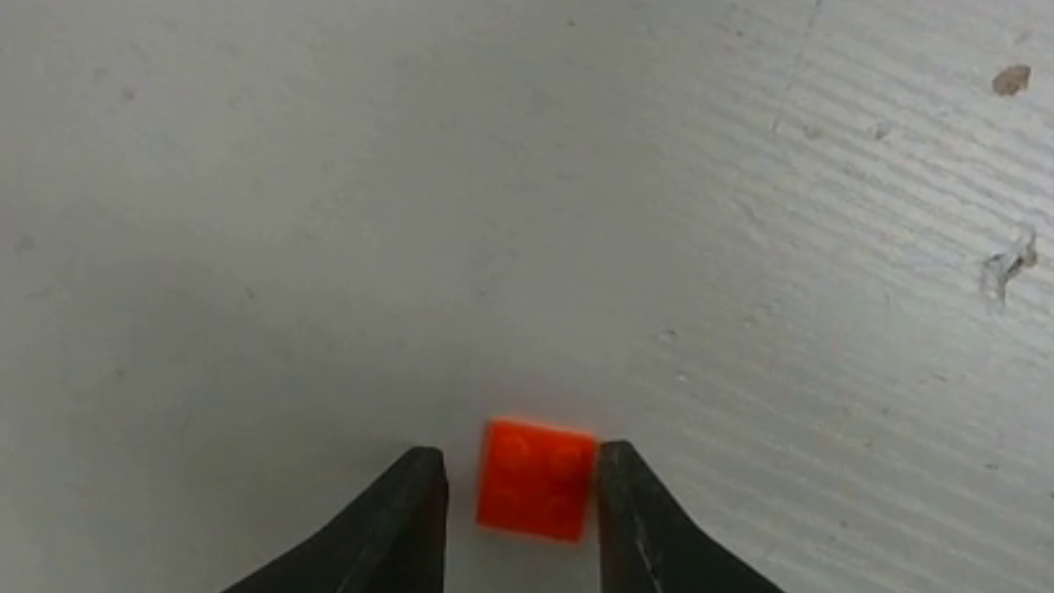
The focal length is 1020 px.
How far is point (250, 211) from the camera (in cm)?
15.8
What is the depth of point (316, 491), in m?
0.16
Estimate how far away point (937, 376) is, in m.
0.15
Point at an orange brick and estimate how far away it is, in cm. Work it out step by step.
Position in the image: (537, 478)
Edge pixels: (527, 535), (543, 426)
Size in the image = sqrt((543 - 527)^2 + (535 - 426)^2) = 110 px
Physical size: about 1.7 cm
Depth = focal length * physical size / size in the image = 1020 * 1.7 / 110 = 15.8 cm
